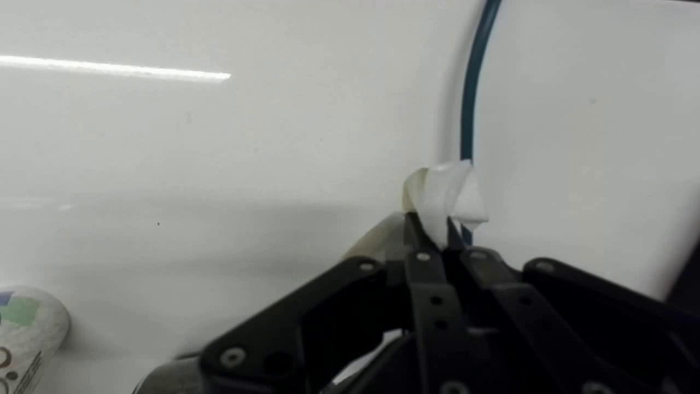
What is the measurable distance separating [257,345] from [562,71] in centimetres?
27.8

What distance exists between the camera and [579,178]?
314 mm

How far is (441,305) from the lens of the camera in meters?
0.096

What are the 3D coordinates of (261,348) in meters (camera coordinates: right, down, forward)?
(-0.020, 0.033, 0.088)

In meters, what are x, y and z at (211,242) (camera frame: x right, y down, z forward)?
(-0.106, 0.033, 0.303)

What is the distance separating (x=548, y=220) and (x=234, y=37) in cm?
27.2

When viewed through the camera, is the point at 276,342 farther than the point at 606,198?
No

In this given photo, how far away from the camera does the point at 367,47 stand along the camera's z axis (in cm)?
25.6

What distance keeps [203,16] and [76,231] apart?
17.9cm

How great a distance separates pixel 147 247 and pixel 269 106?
14.2 cm

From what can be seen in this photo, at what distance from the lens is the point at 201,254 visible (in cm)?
30.6

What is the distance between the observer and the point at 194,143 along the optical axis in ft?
0.887

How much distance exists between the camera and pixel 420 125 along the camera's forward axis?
28.1 cm

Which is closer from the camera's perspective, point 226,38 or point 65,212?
point 226,38

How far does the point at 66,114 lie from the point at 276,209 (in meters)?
0.145

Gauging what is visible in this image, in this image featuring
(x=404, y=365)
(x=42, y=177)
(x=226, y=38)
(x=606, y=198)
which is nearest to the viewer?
(x=404, y=365)

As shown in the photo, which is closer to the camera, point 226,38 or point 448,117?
point 226,38

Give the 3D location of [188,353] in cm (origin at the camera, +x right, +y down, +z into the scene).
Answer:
(-14.1, 13.4, 34.6)

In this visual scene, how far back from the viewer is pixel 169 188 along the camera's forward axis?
282mm

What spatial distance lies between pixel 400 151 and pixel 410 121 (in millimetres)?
23

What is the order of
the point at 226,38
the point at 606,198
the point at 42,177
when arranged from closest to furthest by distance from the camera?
the point at 226,38 → the point at 42,177 → the point at 606,198

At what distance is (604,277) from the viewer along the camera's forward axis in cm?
36.0

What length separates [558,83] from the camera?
0.918 ft
